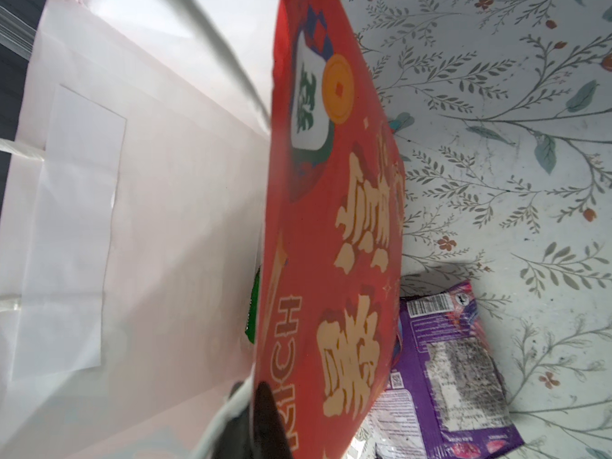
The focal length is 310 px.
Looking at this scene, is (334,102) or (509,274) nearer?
(334,102)

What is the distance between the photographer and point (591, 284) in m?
0.303

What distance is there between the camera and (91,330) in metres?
0.151

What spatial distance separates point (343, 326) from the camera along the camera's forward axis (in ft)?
0.415

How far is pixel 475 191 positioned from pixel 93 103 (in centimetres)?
33.7

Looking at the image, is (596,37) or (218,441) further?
(596,37)

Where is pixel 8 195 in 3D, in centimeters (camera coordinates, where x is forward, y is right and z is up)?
(11.6, -13.2, 1.4)

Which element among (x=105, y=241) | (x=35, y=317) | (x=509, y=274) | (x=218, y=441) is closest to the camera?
(x=218, y=441)

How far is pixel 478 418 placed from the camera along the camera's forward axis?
0.261 meters

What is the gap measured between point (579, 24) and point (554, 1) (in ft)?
0.111

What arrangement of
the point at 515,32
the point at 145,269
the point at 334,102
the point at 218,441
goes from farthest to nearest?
the point at 515,32, the point at 145,269, the point at 334,102, the point at 218,441

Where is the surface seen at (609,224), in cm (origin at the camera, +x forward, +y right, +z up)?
(30.6, 25.0, 0.4)

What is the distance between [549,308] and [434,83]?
23.3 cm

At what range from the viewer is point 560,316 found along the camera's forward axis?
0.305 meters

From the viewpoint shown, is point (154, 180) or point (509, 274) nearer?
point (154, 180)

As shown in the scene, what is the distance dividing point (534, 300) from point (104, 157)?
36.0 centimetres

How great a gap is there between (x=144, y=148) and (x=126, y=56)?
0.155ft

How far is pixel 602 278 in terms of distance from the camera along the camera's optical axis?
302 mm

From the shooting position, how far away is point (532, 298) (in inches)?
12.29

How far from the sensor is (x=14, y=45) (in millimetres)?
555

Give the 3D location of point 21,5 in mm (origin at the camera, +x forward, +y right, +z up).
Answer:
(501, -547, 404)

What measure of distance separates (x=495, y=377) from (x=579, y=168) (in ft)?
0.625

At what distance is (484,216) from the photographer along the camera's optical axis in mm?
333
